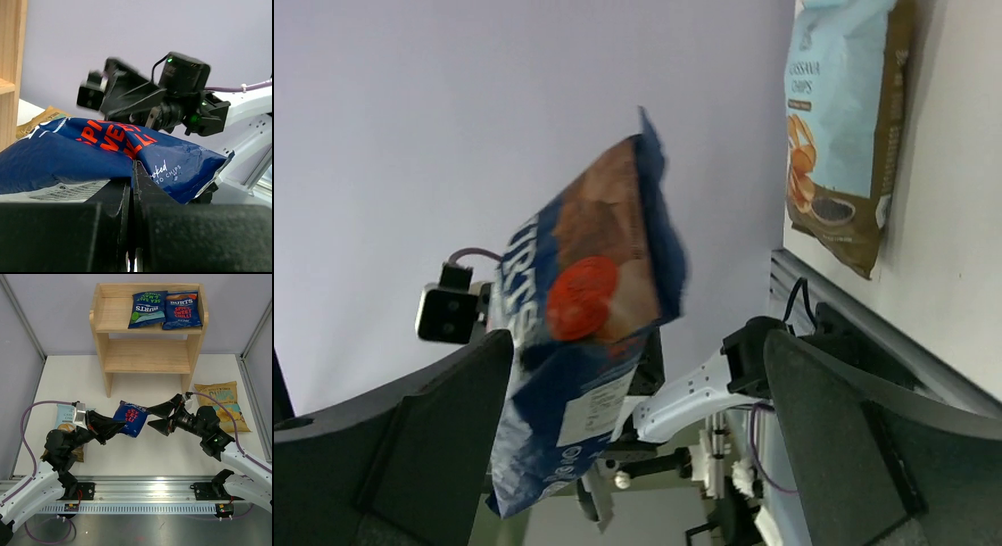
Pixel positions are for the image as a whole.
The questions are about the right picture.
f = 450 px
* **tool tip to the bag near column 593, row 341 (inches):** 0.6
